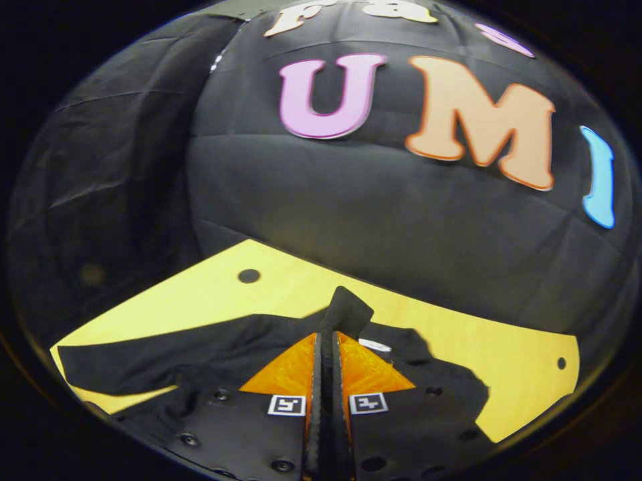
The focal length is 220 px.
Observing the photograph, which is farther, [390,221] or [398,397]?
[390,221]

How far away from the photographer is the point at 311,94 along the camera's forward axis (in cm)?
45.5

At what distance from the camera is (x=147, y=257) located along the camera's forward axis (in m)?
0.657

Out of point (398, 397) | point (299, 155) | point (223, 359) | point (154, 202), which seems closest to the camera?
point (398, 397)

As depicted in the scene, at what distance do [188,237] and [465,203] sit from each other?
0.994 metres

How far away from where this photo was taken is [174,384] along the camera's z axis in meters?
0.157

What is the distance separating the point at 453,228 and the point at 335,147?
0.352 metres

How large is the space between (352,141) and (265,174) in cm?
26.3

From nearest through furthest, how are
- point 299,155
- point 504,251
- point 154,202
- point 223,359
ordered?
point 223,359 → point 504,251 → point 299,155 → point 154,202

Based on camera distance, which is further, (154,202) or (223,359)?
(154,202)

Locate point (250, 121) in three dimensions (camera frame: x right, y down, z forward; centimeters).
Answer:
(-20.7, -41.2, 54.7)

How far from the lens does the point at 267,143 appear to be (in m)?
0.556

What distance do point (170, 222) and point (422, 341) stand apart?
3.142 ft

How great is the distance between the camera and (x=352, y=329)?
15.9cm

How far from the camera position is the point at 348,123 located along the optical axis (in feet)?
1.508

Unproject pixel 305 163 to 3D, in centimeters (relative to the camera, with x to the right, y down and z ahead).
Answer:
(-3.8, -22.9, 54.0)

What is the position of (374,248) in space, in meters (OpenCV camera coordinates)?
(0.137, 0.020, 0.549)

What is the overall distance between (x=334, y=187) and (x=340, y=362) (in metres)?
0.496

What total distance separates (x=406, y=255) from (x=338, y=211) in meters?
0.212

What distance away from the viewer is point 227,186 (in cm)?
66.6

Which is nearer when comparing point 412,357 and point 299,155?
point 412,357

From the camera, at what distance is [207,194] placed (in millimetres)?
716

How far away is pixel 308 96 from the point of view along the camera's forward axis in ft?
1.513
